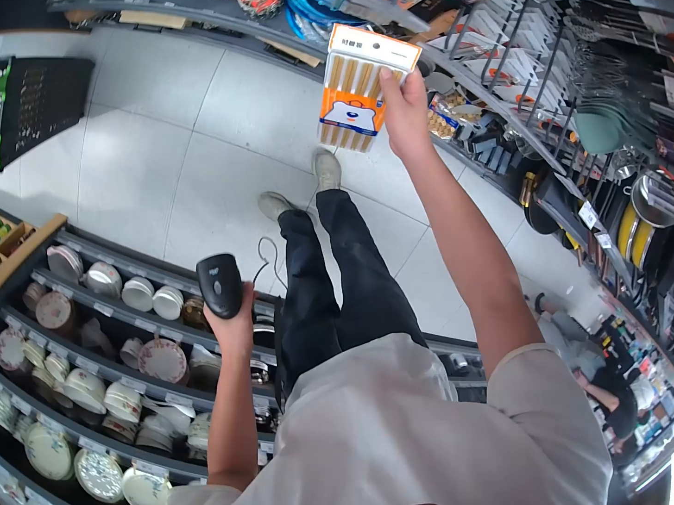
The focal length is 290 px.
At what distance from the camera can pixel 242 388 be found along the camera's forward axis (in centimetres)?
38.2

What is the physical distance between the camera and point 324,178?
1.130 metres

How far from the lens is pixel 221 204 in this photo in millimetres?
1154

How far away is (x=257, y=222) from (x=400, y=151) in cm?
93.5

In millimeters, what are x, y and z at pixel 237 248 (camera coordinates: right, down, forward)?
(-450, -16, 1240)

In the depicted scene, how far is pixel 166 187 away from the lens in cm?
108.6

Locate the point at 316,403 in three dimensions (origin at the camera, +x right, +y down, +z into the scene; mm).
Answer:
(-32, 226, 385)

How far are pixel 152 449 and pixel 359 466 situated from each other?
115.4 cm

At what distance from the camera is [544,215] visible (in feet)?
3.516

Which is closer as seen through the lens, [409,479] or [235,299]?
[409,479]

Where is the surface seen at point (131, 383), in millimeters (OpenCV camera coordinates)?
(-734, 464, 738)

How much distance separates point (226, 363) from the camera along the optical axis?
0.383m

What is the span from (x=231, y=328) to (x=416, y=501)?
12.83 inches

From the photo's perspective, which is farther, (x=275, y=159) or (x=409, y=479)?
(x=275, y=159)

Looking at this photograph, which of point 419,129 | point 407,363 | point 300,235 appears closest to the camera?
point 419,129

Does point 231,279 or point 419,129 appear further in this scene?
point 231,279

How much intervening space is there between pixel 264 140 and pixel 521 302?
3.467 ft

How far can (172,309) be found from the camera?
114.5cm

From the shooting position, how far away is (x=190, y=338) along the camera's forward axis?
1062mm

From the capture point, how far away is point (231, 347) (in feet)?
1.253

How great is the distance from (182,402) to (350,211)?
91.9 cm

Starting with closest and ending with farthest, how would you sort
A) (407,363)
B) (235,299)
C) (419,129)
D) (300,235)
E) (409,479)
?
(409,479)
(419,129)
(235,299)
(407,363)
(300,235)

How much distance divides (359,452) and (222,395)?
0.230m
